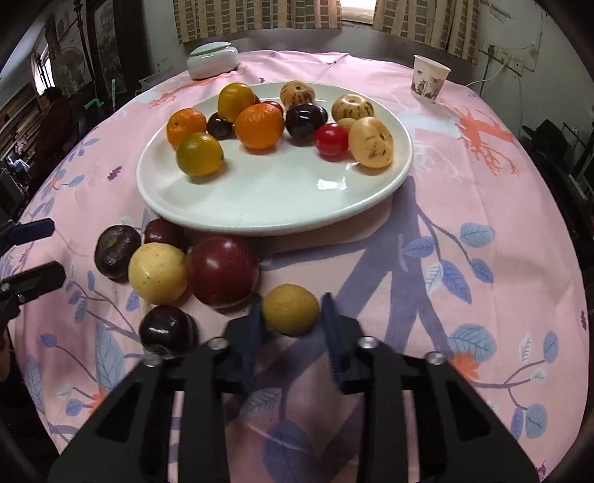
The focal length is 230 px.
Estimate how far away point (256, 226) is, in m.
0.115
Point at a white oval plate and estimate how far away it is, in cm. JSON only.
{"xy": [267, 208], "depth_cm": 16.1}
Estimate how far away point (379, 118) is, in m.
0.204
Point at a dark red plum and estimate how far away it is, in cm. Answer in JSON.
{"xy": [222, 271], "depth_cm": 10.6}
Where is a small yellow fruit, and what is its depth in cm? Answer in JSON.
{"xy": [291, 309], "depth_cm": 10.4}
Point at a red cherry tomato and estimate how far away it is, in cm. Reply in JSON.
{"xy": [332, 139], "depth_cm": 17.4}
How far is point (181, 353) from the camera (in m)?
0.099
